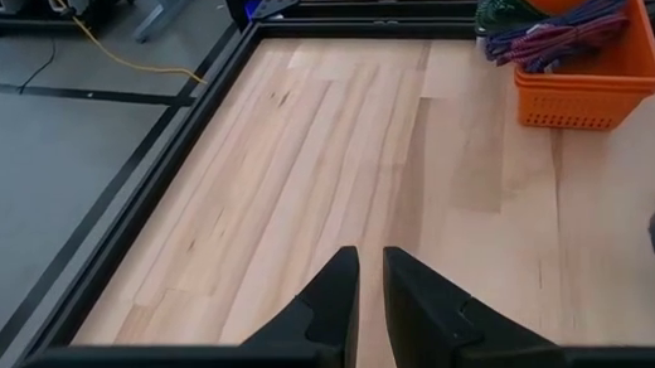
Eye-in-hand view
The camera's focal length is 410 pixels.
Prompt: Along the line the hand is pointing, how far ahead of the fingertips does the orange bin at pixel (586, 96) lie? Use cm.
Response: 27.5 cm

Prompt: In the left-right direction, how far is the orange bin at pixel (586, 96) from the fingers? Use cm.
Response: right by 21.3 cm

